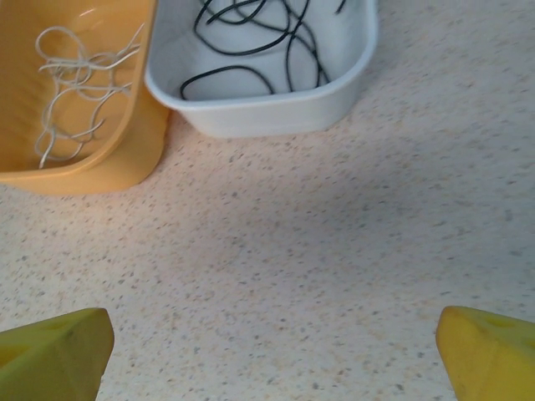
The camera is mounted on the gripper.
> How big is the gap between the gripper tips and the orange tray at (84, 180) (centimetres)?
19.8 centimetres
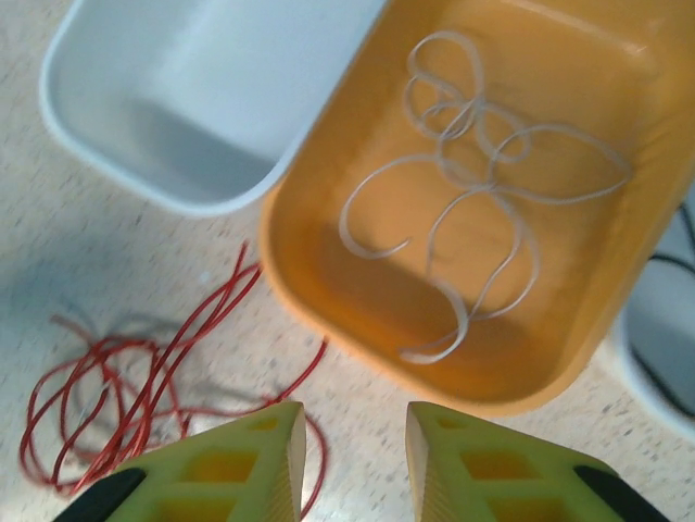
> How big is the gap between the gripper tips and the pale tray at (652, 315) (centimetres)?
21.8 centimetres
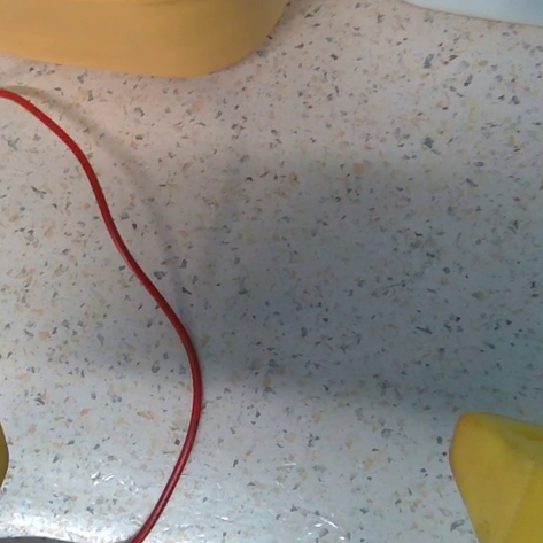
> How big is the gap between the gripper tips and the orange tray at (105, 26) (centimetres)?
11.7 centimetres
